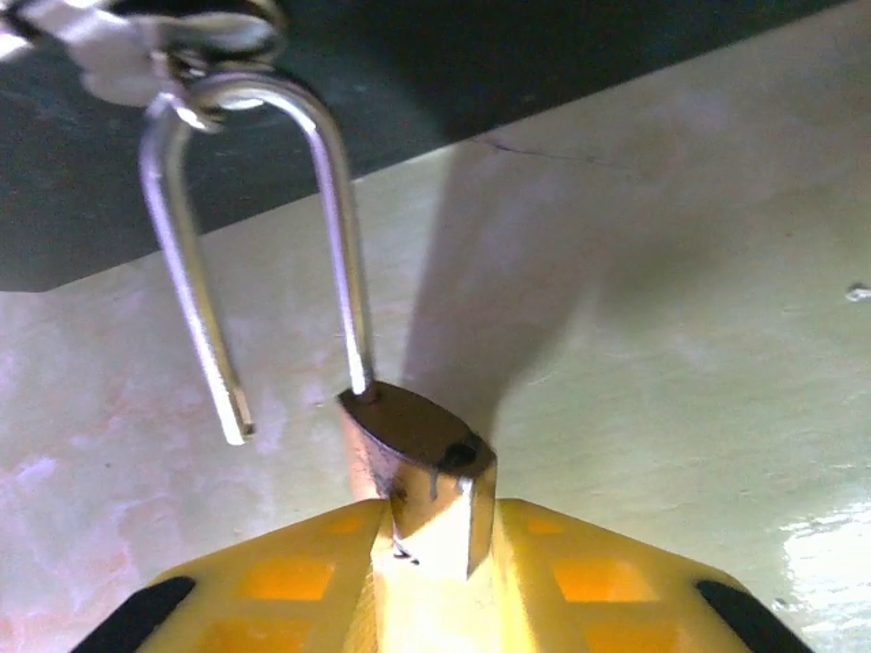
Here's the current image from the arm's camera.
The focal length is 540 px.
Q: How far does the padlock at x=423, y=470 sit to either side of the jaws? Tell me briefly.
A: I'd say 0.3 centimetres to the left.
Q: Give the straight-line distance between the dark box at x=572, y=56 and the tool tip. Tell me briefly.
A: Around 7.6 centimetres, I'd say.
